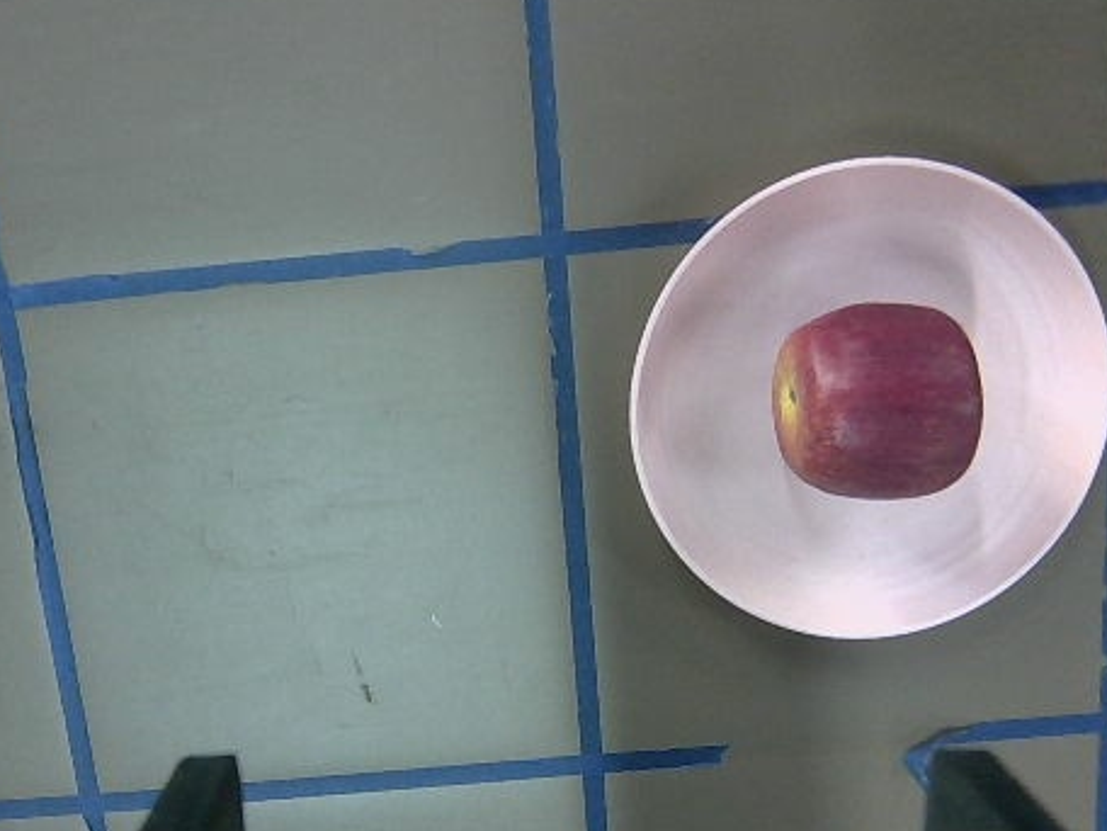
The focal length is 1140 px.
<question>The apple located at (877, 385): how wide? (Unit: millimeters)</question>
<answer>~76 millimeters.</answer>
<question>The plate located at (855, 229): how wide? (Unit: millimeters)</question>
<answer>~195 millimeters.</answer>
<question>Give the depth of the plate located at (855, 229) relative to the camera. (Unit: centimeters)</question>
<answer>~46 centimeters.</answer>
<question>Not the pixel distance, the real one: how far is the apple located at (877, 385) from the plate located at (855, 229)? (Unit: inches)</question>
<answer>~3 inches.</answer>
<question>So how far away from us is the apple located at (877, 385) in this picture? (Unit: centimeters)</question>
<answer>~41 centimeters.</answer>
